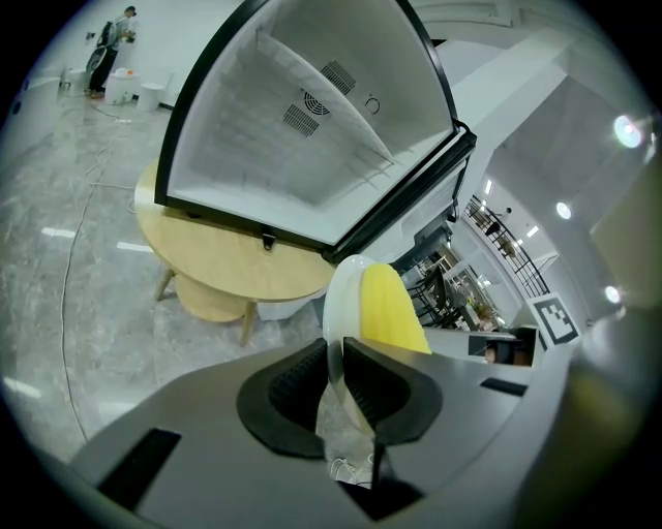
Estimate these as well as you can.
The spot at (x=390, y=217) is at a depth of 13.8 in.
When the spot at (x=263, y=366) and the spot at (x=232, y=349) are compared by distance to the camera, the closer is the spot at (x=263, y=366).
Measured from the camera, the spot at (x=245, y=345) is 29.0 in away.
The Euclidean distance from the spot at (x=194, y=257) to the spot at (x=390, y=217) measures 15.5 in.
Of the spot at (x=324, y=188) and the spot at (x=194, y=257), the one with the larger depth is the spot at (x=324, y=188).
